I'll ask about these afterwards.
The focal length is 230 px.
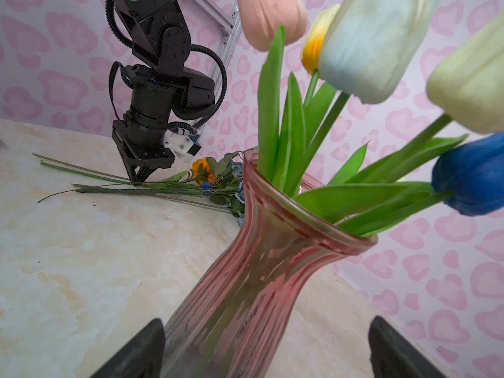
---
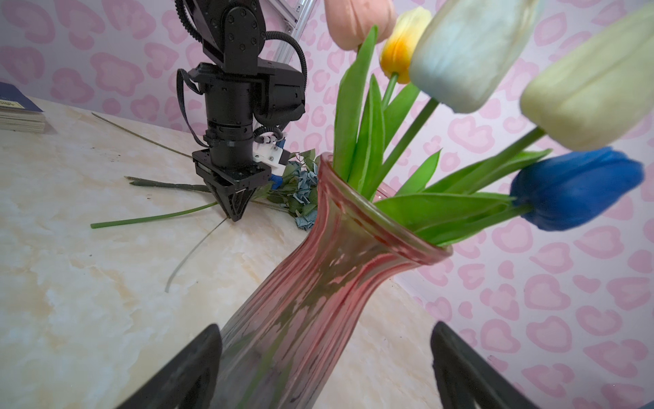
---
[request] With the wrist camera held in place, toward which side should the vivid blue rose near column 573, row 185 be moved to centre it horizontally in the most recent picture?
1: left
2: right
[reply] 1
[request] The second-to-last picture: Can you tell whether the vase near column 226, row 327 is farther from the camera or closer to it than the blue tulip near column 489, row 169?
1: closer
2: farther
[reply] 2
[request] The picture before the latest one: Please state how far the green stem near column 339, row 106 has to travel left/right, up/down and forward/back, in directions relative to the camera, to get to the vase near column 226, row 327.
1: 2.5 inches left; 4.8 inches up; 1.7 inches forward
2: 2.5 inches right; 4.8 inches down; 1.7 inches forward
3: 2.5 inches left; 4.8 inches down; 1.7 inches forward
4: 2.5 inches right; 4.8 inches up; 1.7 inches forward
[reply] 3
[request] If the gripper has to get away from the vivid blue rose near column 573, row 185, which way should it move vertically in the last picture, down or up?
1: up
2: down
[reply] 2
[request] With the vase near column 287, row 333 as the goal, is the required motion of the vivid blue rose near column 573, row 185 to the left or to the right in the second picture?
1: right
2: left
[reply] 2
